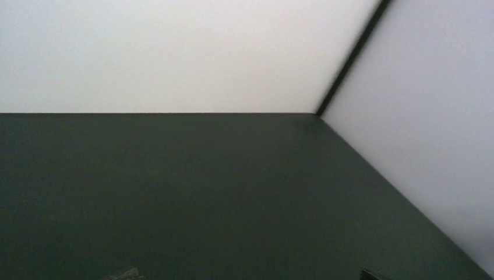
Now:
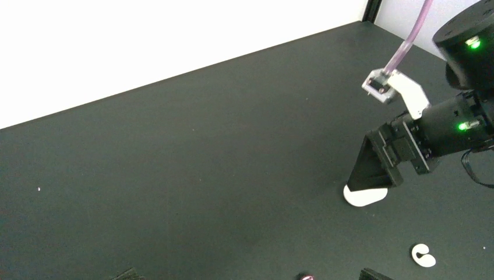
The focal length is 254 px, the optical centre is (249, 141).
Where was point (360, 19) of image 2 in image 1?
[314, 112]
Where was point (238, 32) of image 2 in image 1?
[215, 92]
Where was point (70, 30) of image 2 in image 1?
[57, 40]
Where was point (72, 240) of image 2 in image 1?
out of view
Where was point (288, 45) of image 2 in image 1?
[253, 116]
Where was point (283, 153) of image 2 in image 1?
[237, 215]
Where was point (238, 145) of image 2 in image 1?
[196, 197]
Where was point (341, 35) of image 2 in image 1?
[296, 120]
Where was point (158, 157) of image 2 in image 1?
[110, 192]
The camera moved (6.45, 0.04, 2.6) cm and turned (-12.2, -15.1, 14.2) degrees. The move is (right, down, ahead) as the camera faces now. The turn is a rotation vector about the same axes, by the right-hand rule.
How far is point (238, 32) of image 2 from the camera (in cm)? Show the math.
Same point in image 1: (215, 92)
Lens distortion: small
Corrected for the turn = (215, 92) rotated by (12.2, 15.1, -14.2) degrees = (263, 36)
Parallax in x = 263 - 238 = 25 px
Pixels from centre = 263 - 249 = 14 px
Depth = (focal length * move right - pixels from centre * move ahead) / parallax = (254 * 6.45 - 14 * 2.6) / 25 = (1638.3 - 36.4) / 25 = 1601.9 / 25 = 64.1 cm
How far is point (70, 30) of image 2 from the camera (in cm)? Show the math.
Same point in image 1: (57, 40)
Lens distortion: small
Corrected for the turn = (57, 40) rotated by (12.2, 15.1, -14.2) degrees = (113, 35)
Parallax in x = 113 - 70 = 43 px
Pixels from centre = 113 - 249 = -136 px
Depth = (focal length * move right - pixels from centre * move ahead) / parallax = (254 * 6.45 - (-136) * 2.6) / 43 = (1638.3 - (-353.6)) / 43 = 1991.9 / 43 = 46.3 cm
